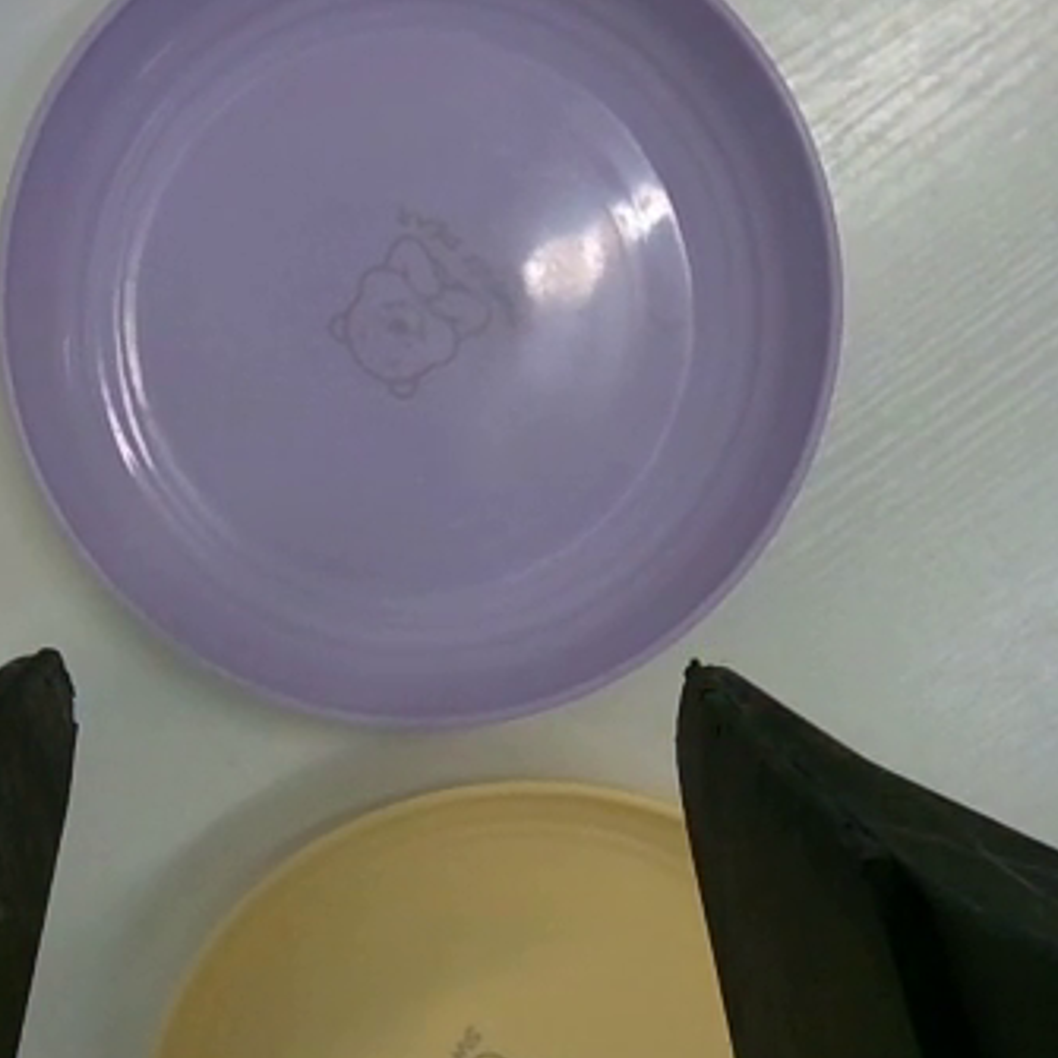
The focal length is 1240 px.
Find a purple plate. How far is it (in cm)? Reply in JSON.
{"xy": [421, 254], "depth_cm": 31.1}
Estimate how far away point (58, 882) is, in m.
0.328
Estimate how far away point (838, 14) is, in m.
0.305
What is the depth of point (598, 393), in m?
0.313
